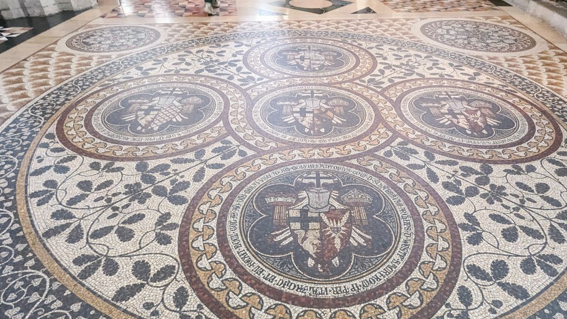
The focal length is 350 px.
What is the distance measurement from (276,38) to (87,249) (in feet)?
9.92

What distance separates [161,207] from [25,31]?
3820mm

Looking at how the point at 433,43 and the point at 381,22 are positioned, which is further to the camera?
the point at 381,22

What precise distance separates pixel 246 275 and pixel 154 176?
89cm

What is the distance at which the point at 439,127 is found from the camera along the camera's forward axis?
7.58 ft

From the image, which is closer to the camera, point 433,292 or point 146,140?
point 433,292

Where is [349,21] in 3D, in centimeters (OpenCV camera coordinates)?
(89, -182, 455)

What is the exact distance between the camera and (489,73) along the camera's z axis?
3.04 metres

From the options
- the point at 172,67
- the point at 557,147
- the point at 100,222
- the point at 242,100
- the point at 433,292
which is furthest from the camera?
the point at 172,67

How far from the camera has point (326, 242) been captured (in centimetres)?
154

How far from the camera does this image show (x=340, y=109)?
257 cm

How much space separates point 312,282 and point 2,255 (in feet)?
4.36

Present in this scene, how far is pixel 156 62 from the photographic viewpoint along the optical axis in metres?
3.39

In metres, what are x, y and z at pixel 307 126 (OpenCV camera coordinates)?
(0.17, -0.22, 2.37)

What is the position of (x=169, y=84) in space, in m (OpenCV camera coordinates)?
(-0.93, -0.61, 2.96)

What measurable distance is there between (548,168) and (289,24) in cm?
338

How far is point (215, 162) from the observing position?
81.5 inches

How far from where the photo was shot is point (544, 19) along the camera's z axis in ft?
14.2

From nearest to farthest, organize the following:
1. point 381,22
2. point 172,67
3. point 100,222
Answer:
point 100,222, point 172,67, point 381,22

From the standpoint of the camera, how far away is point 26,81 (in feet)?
10.1

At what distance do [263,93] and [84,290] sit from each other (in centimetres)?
185

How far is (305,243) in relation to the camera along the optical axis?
60.7 inches

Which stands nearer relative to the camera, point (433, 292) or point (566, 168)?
point (433, 292)
